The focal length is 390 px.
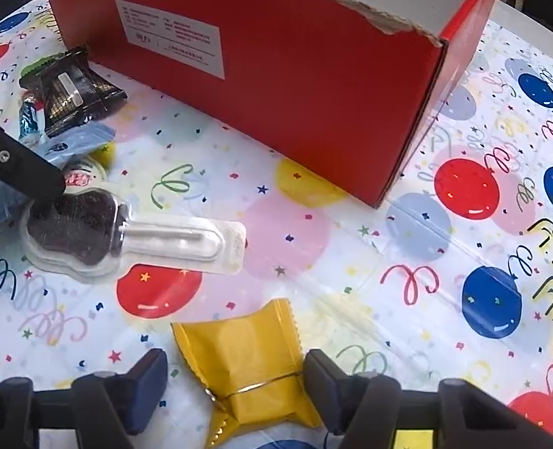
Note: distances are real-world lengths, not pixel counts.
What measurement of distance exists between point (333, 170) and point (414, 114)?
0.064 m

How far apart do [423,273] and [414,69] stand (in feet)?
0.338

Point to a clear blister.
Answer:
(117, 237)

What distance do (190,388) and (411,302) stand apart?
0.111 metres

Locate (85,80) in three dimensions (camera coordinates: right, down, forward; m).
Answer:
(-0.123, -0.099, 0.231)

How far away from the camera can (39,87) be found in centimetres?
23.6

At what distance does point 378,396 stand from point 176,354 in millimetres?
107

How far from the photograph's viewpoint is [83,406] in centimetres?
7.0

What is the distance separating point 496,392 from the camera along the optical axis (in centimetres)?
16.0

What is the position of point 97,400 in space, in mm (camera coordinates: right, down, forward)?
(-38, 37, 73)

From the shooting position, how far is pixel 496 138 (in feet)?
0.833

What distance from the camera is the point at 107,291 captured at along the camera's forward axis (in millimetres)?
179

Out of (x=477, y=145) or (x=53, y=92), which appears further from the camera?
(x=477, y=145)

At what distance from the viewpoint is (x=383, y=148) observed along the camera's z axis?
0.571 feet

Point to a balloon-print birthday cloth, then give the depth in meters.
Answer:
[514,248], 0.205 meters

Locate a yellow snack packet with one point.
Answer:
(252,361)

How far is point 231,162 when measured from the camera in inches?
8.71

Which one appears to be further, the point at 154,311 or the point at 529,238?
the point at 529,238

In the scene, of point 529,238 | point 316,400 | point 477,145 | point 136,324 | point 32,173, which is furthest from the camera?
point 477,145

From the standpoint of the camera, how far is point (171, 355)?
164 millimetres
